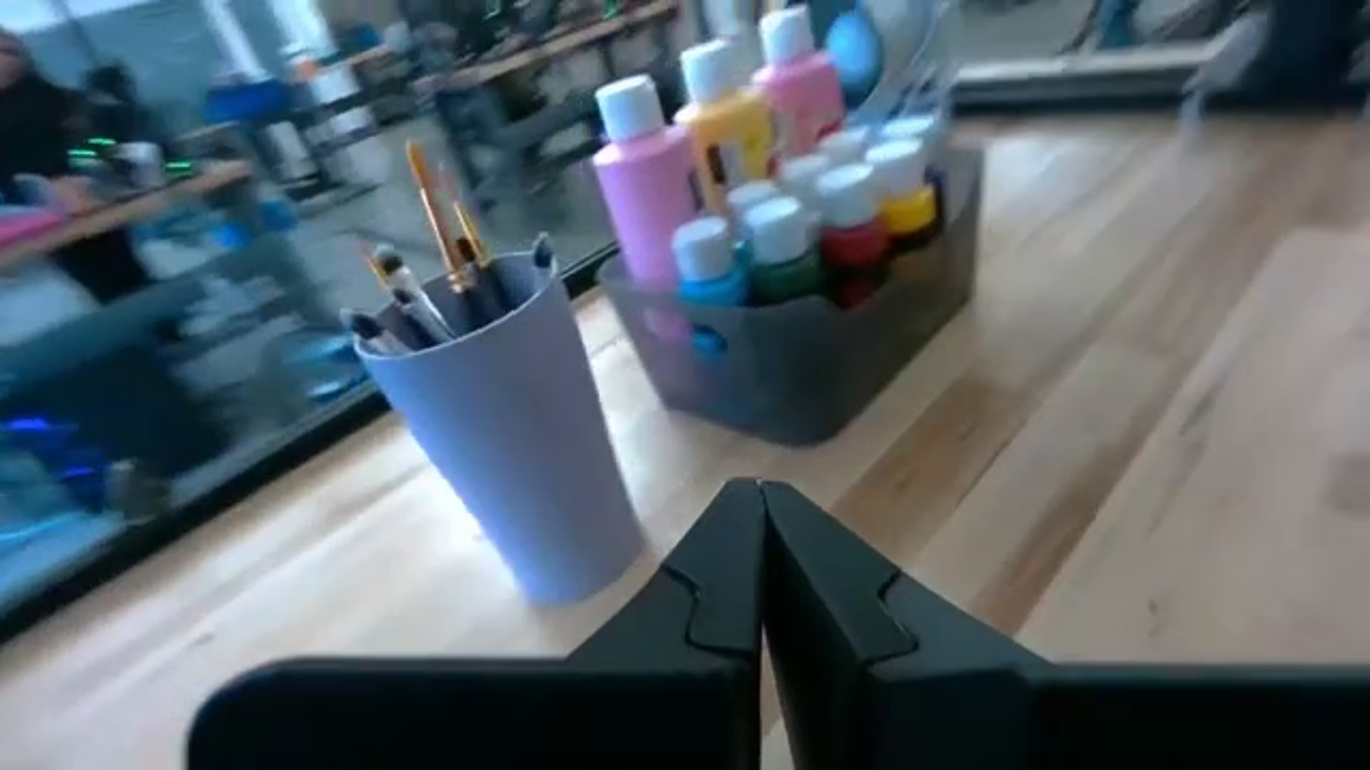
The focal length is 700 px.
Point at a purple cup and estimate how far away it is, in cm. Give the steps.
Position in the image: (516, 437)
Edges: (451, 486), (595, 394)
Size in the image = sqrt((595 - 451)**2 + (486 - 394)**2) = 171 px
Actual size ~ 6.2 cm
Distance from the camera = focal length * actual size / size in the image = 700 * 6.2 / 171 = 25.4 cm
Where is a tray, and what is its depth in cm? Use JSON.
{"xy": [803, 373], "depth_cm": 31.1}
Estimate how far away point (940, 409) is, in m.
0.33
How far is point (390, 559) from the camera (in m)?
0.35
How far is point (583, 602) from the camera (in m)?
0.29
